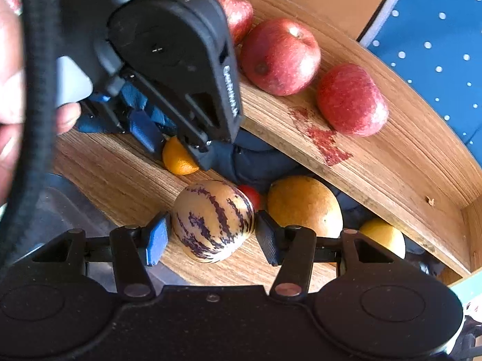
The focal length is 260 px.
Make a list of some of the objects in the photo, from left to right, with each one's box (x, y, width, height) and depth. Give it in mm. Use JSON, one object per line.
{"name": "orange fruit", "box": [162, 136, 37, 39], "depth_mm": 195}
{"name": "dark blue cloth", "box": [213, 130, 212, 124], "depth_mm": 218}
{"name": "red apple", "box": [237, 185, 24, 26], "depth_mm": 205}
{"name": "red apple", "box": [239, 18, 82, 78], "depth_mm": 179}
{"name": "orange fruit", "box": [267, 176, 76, 62], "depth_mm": 183}
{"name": "red apple", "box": [317, 63, 72, 73], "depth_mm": 185}

